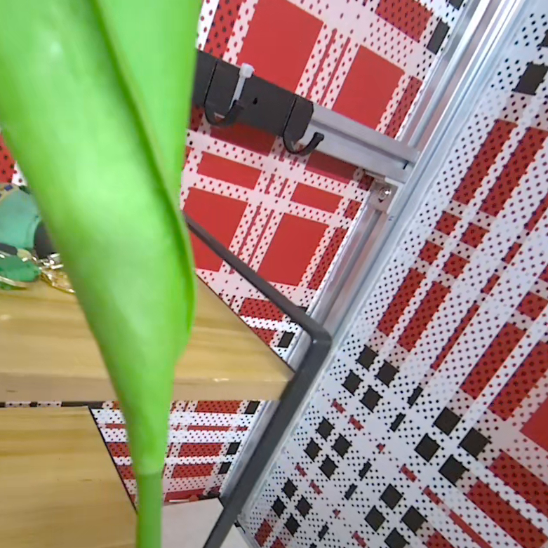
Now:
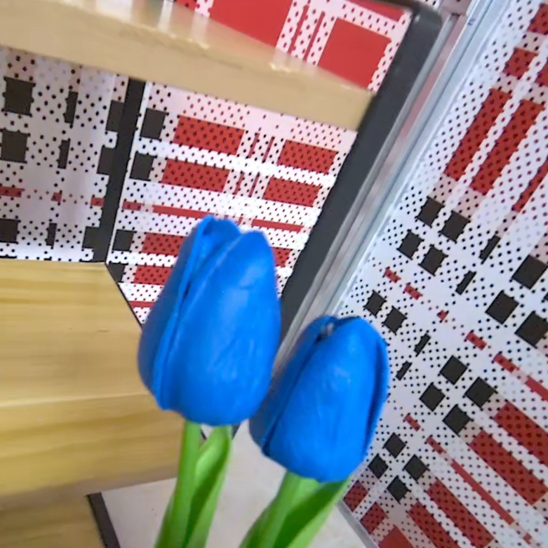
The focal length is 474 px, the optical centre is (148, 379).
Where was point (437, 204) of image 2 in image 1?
[372, 352]
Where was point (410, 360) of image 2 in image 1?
[355, 483]
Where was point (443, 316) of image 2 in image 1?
[381, 448]
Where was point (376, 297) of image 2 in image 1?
[326, 423]
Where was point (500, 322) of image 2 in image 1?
[426, 460]
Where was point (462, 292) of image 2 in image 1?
[395, 430]
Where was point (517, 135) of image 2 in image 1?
[431, 308]
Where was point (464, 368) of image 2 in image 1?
[400, 496]
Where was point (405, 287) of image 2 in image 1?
[350, 418]
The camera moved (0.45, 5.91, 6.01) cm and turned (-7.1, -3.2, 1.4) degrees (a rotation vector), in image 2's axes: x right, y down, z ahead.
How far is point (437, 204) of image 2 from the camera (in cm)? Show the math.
Match in image 1: (372, 352)
Lens distortion: small, but non-square pixels can throw off triangulation
Depth by eye ≈ 46.8 cm
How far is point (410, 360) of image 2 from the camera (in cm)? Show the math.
Match in image 1: (355, 483)
Lens distortion: small, but non-square pixels can throw off triangulation
Depth by eye ≈ 50.5 cm
